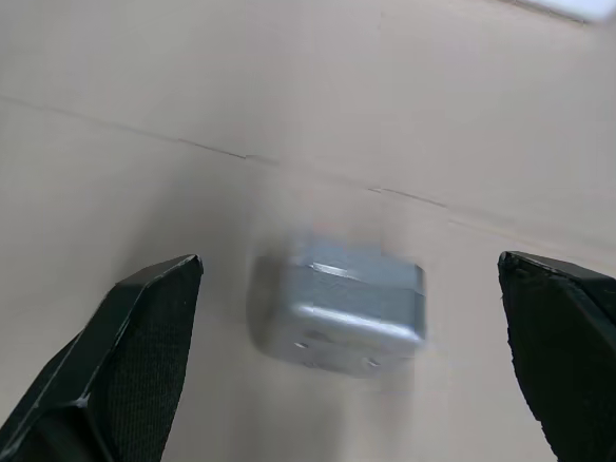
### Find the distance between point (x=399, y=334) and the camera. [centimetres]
12.1 centimetres

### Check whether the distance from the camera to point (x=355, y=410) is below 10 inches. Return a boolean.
true

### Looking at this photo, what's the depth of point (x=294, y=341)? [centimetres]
12.9 centimetres

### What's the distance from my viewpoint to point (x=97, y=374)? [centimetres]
5.8 centimetres

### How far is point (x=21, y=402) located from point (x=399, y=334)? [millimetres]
92 millimetres

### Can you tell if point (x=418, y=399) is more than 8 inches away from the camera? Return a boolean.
false

